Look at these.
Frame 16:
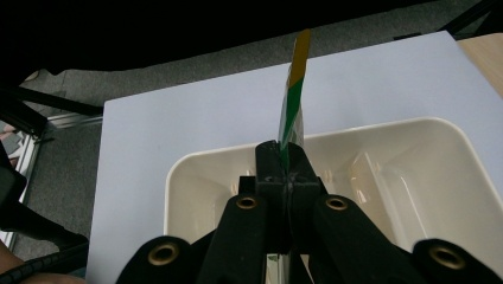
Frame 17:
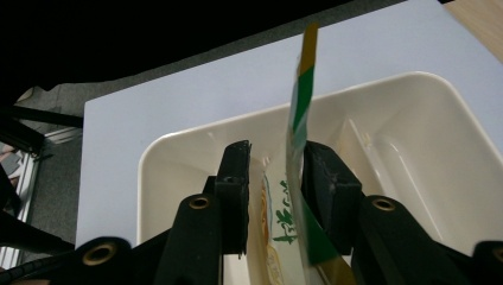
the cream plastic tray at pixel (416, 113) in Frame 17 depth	21.2 centimetres
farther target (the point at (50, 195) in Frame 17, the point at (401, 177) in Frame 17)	the point at (50, 195) in Frame 17
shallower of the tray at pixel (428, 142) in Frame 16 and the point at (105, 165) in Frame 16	the tray at pixel (428, 142) in Frame 16
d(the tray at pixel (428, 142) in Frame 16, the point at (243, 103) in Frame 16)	21.2 centimetres
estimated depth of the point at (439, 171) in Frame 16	22.2 centimetres
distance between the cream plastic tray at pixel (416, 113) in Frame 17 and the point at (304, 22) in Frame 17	105.2 centimetres
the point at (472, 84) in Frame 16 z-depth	31.7 centimetres
